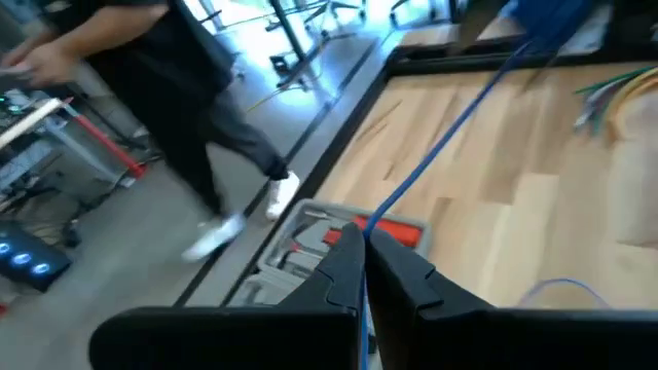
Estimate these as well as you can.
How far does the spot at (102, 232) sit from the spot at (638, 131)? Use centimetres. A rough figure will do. ~280 cm
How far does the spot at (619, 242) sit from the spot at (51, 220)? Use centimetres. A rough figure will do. ~345 cm
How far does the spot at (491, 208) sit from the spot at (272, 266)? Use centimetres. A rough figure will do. ~29 cm
